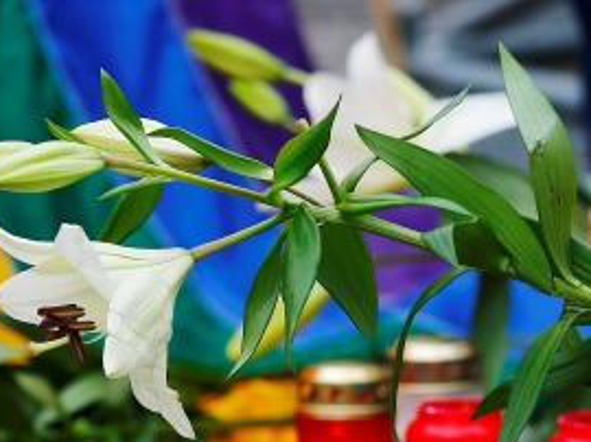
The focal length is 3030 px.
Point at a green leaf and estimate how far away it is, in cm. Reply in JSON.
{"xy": [543, 160], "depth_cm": 144.1}
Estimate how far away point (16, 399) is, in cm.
204.8
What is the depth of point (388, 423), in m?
1.965
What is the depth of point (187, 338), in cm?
236.7
